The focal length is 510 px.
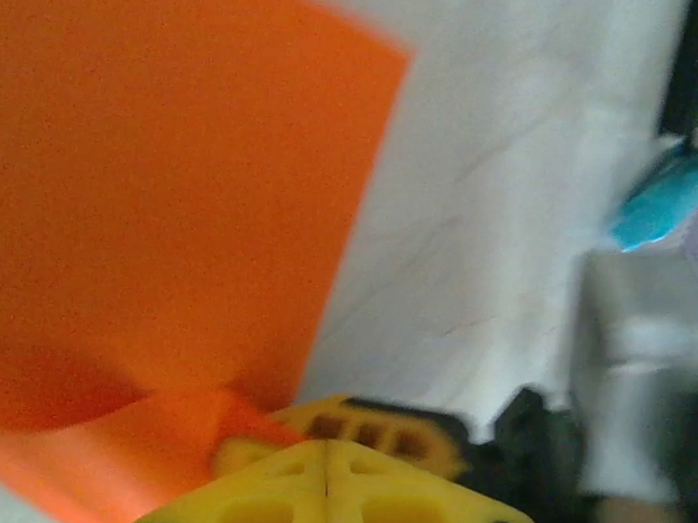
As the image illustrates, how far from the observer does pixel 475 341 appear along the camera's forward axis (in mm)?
253

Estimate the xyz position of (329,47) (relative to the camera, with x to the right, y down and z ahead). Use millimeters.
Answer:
(-5, -53, 127)

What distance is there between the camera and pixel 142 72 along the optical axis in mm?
96

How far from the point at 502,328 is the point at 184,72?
0.22m

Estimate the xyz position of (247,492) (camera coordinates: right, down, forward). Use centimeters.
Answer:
(-1.4, 3.2, 7.0)

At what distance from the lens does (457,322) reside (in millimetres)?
232

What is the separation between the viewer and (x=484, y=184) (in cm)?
20.7

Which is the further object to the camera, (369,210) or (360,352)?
(360,352)

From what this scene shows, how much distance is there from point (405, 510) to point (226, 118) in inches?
3.39

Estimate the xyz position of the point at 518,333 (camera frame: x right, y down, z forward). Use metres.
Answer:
(0.096, 0.041, 0.293)

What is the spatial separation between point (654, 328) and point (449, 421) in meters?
0.07

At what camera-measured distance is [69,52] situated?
8.6 centimetres

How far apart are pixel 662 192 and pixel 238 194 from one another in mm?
328

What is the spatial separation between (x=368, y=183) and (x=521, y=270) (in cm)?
14.0

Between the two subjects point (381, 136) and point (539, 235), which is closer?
point (381, 136)

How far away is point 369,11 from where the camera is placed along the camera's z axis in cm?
13.3

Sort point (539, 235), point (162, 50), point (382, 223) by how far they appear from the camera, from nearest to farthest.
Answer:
point (162, 50)
point (382, 223)
point (539, 235)

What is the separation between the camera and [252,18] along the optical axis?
109mm

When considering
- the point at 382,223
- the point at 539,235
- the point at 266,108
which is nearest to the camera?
the point at 266,108

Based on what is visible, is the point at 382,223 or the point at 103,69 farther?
the point at 382,223

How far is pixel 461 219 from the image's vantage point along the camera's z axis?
0.668 ft

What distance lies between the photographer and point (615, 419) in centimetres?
9.9

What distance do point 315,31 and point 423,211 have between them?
0.256 ft
